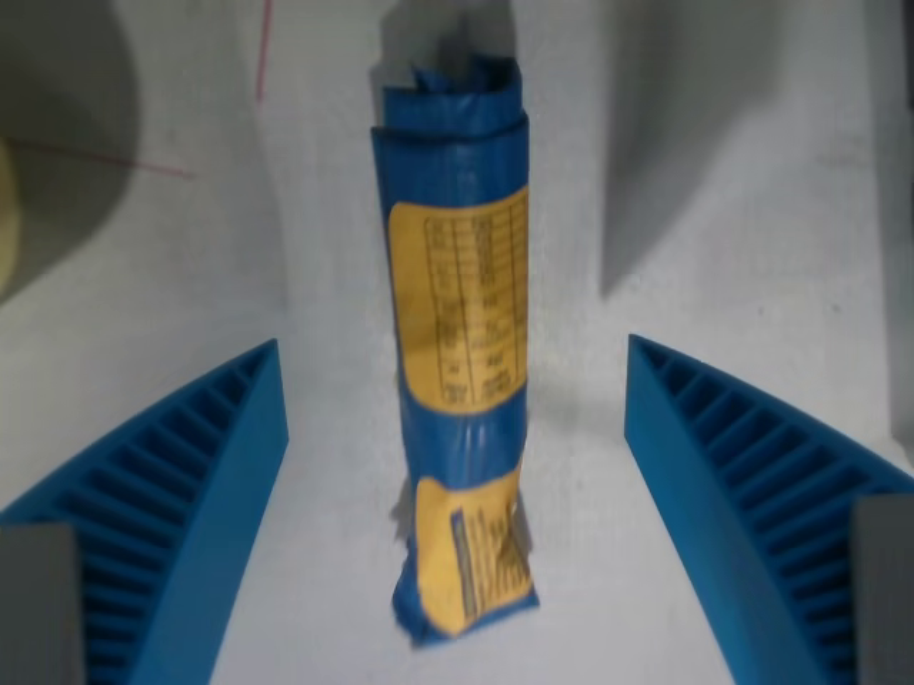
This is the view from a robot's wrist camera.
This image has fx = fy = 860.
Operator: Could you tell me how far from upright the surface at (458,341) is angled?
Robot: 75 deg.
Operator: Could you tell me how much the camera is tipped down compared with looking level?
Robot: 65 deg.
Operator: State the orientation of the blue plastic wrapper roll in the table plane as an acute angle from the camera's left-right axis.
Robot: 87 deg.
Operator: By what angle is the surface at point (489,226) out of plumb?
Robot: 72 deg.
